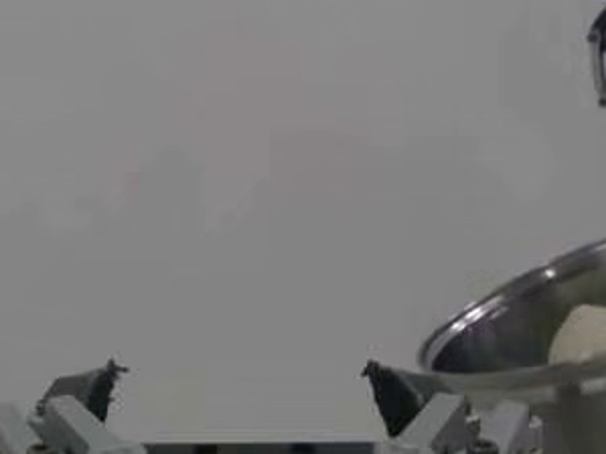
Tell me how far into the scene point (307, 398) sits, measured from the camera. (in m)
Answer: 0.658
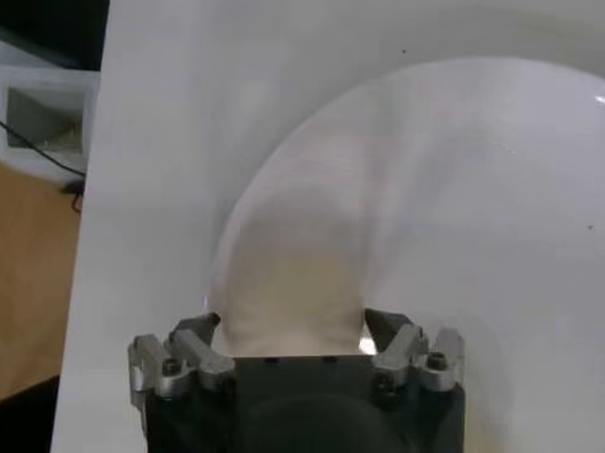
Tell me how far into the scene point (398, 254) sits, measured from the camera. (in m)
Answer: 0.251
